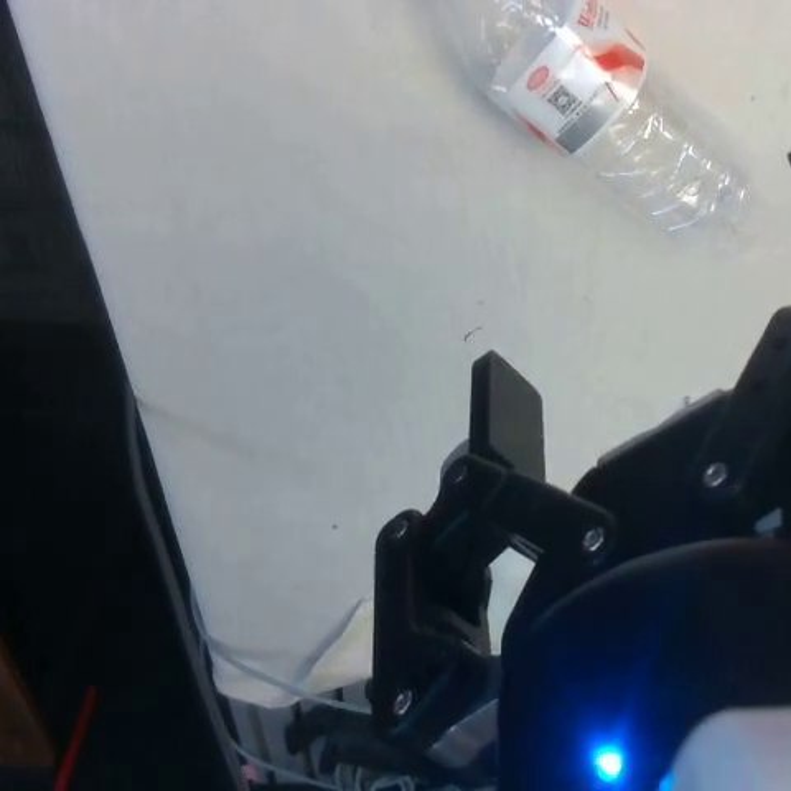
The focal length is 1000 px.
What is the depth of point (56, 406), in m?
1.398
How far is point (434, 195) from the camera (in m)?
0.582
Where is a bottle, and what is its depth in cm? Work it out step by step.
Pixel: (554, 61)
Opposite edges: (554, 148), (646, 51)
Size in the image = sqrt((646 - 554)^2 + (148 - 51)^2) = 134 px
True size ≈ 6.3 cm
Distance from the camera = focal length * true size / size in the image = 1000 * 6.3 / 134 = 47.0 cm
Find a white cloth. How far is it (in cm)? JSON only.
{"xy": [320, 226], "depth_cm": 59.7}
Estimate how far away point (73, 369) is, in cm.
143.7
